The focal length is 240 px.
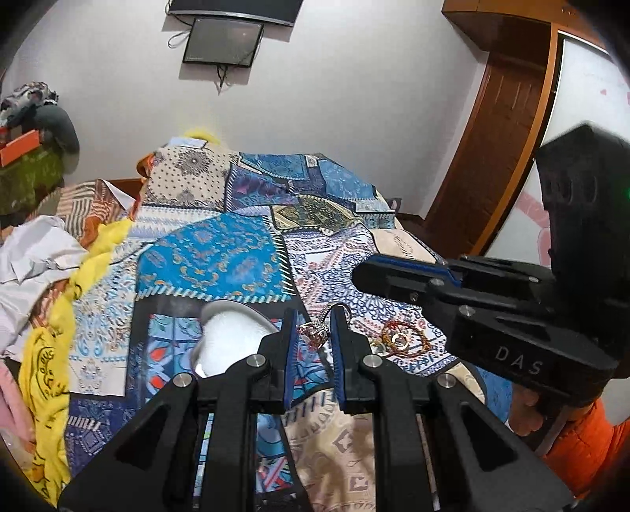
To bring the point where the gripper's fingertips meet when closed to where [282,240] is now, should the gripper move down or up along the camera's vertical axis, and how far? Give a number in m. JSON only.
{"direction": "up", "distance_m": 0.058}

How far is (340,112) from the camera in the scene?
55.92 inches

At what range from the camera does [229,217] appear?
459 mm

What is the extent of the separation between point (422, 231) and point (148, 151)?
7.805 ft

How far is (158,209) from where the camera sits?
49.0cm

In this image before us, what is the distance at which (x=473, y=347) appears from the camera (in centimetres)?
6.7

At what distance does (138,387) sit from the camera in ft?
0.534

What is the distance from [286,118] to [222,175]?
971mm

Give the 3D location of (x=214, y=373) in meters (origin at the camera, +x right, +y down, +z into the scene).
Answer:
(-0.094, 0.111, 0.190)

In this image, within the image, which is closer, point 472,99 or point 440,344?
point 440,344

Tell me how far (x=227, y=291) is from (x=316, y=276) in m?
0.129

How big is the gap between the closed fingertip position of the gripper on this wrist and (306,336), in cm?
14.4

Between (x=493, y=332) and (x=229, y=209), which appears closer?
(x=493, y=332)

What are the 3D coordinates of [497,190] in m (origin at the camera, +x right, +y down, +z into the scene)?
(1.397, -0.490, 1.429)

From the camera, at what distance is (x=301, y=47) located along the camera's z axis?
1048mm

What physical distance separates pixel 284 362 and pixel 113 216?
972 mm

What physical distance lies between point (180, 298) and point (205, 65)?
1.383 m

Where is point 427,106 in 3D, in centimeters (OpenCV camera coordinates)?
(91.6, -120.8, 155.8)

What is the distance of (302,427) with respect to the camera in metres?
0.168

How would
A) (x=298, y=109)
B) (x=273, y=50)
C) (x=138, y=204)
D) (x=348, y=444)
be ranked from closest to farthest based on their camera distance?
(x=348, y=444) → (x=138, y=204) → (x=273, y=50) → (x=298, y=109)

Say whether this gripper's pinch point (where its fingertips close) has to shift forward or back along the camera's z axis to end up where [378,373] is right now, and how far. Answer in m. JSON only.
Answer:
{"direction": "back", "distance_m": 0.059}

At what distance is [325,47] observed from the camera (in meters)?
1.081

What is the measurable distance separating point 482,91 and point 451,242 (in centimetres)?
149.2

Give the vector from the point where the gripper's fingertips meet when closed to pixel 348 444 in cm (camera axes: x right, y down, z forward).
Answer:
(2.7, 12.0, 2.0)

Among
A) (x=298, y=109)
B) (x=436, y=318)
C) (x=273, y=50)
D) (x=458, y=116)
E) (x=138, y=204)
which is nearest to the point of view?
(x=436, y=318)

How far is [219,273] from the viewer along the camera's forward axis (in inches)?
12.59

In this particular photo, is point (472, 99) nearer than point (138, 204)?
No
